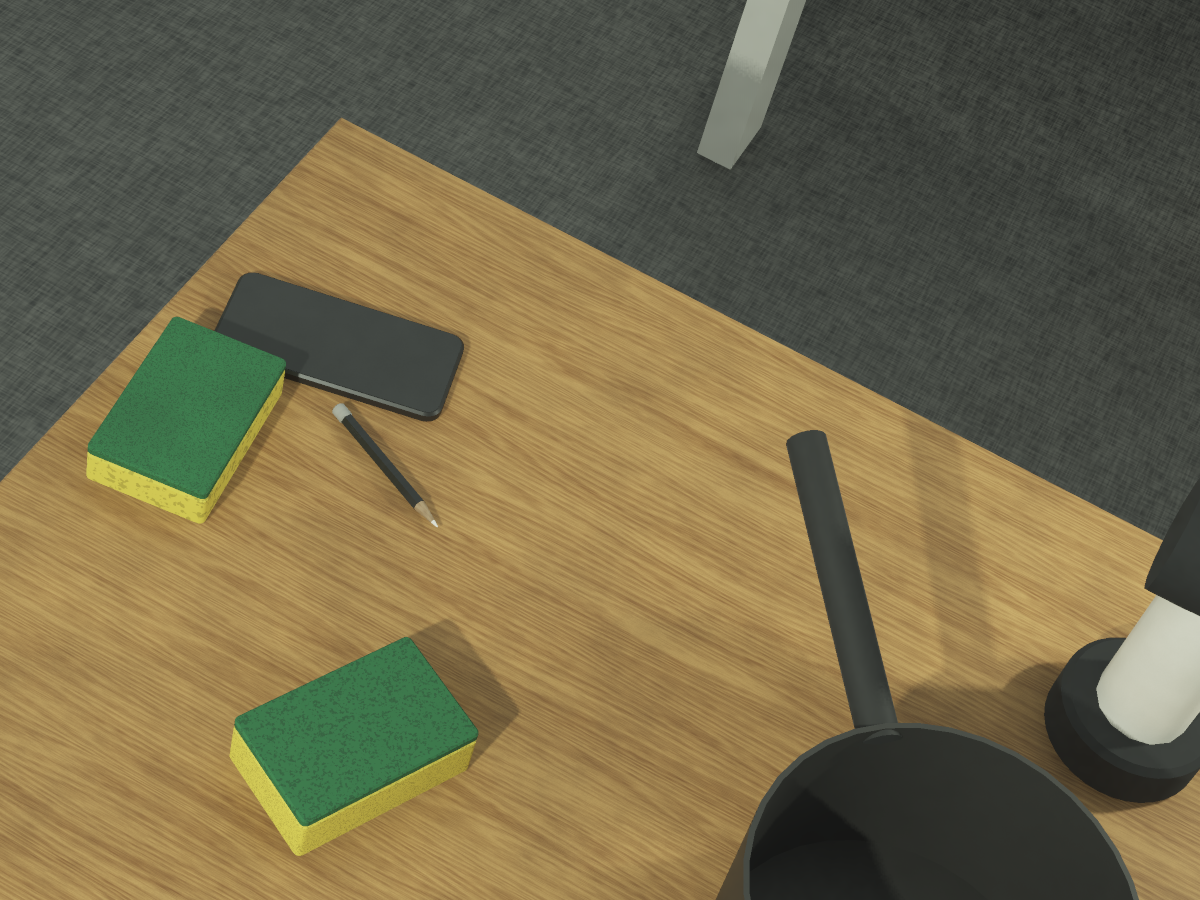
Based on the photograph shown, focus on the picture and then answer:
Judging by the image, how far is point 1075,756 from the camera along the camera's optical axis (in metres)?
1.263

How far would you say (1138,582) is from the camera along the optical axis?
54.09 inches

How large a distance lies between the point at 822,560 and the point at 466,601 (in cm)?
21.3

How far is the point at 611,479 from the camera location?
1339 mm

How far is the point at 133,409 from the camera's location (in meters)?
1.262

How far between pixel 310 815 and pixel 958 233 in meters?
1.797

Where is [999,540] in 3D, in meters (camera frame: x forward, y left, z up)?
(1.372, -0.243, -0.055)

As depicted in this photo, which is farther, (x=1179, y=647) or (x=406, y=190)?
(x=406, y=190)

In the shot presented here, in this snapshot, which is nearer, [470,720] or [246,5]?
[470,720]

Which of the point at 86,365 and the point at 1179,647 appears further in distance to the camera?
the point at 86,365

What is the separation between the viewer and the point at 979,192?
2.814 metres

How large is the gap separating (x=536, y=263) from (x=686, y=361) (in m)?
0.117

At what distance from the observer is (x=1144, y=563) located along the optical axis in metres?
1.384

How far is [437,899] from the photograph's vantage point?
3.761 feet

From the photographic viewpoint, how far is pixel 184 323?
130.8cm

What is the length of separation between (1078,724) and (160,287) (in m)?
1.440

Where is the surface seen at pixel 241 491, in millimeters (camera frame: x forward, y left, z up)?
(1279, 203, -24)
